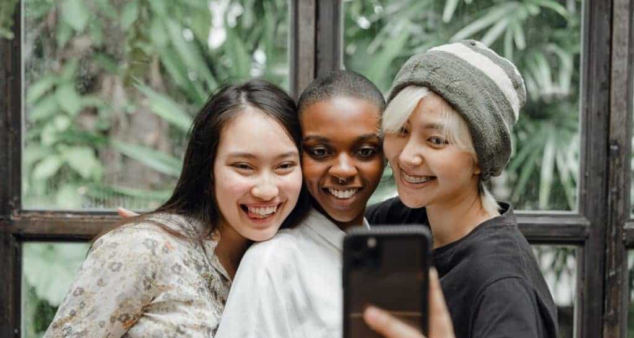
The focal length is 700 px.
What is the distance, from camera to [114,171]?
1.63 m

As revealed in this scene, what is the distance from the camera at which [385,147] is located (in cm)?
110

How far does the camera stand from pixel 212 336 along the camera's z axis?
3.68 feet

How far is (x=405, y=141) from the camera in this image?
1074mm

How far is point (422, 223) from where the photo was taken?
1281 mm

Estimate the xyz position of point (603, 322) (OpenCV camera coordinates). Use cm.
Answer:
(64, 34, 156)

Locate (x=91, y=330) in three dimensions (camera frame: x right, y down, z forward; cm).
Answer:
(-35, 25, 108)

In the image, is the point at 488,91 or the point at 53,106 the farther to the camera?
the point at 53,106

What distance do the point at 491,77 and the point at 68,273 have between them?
1080mm

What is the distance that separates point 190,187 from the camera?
1237 mm

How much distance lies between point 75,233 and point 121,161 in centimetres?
19

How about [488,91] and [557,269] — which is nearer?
[488,91]

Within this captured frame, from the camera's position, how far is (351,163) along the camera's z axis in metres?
1.15

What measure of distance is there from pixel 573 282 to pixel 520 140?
0.34 meters

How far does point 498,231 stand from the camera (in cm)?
107

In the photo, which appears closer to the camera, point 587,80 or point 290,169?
point 290,169

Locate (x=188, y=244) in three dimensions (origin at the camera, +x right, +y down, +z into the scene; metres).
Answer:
(-0.22, 0.13, 1.18)

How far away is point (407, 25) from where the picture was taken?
1618mm

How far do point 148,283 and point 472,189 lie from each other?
54 cm

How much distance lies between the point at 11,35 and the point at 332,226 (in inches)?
35.0

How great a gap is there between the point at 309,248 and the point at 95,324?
0.36 m
